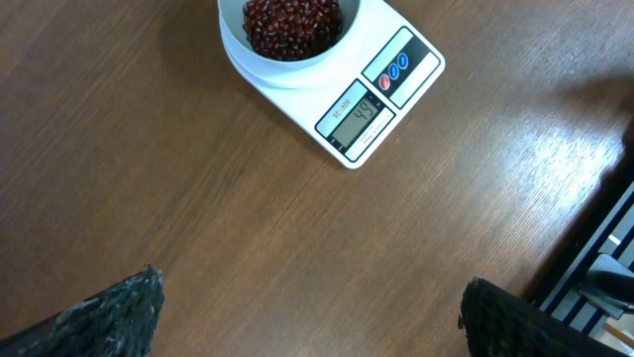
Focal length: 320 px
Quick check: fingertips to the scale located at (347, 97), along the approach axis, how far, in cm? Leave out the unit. 25.9
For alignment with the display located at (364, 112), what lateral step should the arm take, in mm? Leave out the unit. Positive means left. -47
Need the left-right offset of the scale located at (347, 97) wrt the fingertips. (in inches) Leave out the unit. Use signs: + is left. -1.2
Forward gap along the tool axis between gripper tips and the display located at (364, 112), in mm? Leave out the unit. 255
